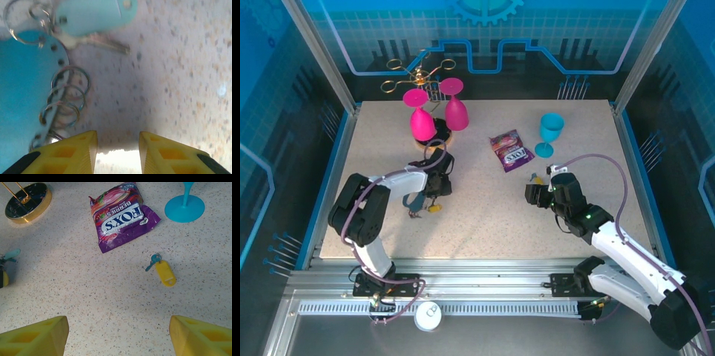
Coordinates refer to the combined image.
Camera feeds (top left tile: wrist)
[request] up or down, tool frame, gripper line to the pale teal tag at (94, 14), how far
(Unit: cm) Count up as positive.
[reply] +7.3
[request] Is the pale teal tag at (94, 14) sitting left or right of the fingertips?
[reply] left
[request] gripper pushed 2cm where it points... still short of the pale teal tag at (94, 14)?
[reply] yes
